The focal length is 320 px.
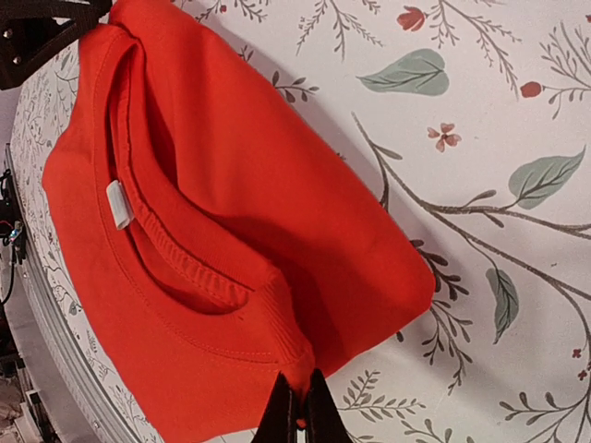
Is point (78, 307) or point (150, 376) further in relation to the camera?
point (78, 307)

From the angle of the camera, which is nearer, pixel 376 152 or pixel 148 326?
pixel 376 152

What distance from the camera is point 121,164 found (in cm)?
15.6

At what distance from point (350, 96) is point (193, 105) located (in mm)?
69

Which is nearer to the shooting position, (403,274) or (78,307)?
(403,274)

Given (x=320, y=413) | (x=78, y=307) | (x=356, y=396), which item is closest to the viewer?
(x=320, y=413)

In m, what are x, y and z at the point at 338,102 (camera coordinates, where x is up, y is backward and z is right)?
(0.046, -0.118, 0.016)

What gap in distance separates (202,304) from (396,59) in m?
0.13

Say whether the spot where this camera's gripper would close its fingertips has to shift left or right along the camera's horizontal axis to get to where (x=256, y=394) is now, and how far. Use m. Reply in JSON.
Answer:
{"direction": "left", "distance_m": 0.019}

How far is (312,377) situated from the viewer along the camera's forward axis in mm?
84

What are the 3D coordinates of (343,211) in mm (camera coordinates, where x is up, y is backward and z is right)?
(3, -104, 15)

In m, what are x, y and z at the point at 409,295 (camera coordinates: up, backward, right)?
(-0.025, -0.098, 0.037)

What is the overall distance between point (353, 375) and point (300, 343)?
4.3cm

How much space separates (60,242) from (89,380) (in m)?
0.19

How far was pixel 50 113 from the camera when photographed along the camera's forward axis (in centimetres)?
29.3

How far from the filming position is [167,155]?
0.467ft

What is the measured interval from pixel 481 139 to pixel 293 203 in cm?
7.1

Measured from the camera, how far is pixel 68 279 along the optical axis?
0.27 meters

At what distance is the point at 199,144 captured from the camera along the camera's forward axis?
12.9 centimetres

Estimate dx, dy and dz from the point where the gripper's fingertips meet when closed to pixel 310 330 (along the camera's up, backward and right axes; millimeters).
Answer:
(11, -18, 4)

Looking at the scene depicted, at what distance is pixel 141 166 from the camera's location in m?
0.15

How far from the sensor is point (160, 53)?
14.0cm

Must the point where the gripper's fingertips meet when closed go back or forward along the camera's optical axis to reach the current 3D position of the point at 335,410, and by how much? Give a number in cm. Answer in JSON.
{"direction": "back", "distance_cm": 2.5}

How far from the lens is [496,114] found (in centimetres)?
8.9

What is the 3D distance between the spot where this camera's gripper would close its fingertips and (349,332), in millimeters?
25

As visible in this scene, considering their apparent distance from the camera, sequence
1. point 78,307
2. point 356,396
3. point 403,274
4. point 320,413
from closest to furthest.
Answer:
point 320,413, point 403,274, point 356,396, point 78,307

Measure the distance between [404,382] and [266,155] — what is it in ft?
0.34
